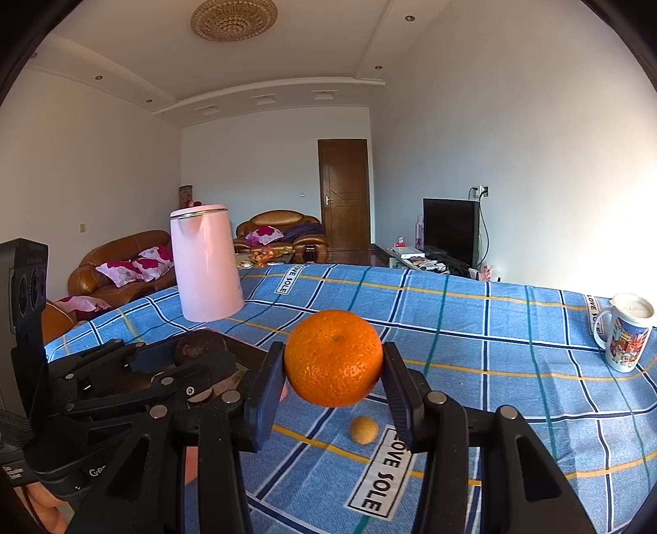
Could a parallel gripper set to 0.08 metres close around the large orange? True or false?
true
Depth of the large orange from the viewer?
about 0.10 metres
